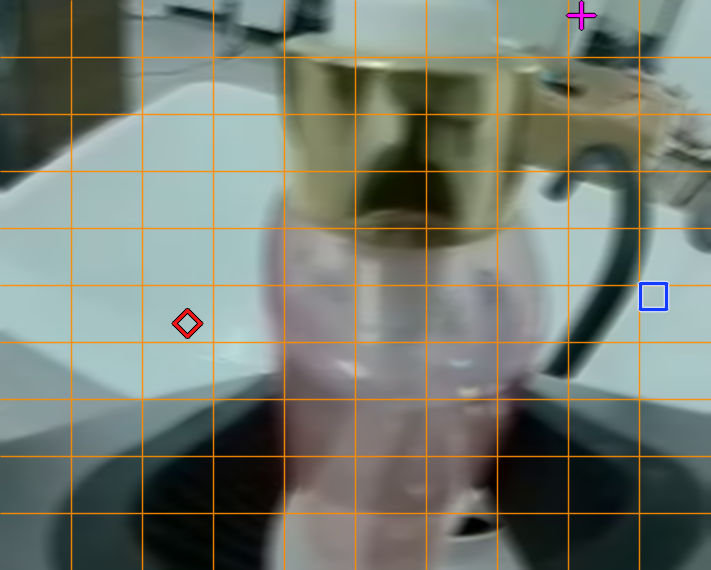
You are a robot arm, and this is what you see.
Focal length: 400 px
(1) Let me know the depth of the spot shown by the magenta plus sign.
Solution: 255cm
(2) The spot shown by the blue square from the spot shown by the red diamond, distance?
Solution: 88cm
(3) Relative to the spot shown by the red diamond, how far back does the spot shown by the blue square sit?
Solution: 34cm
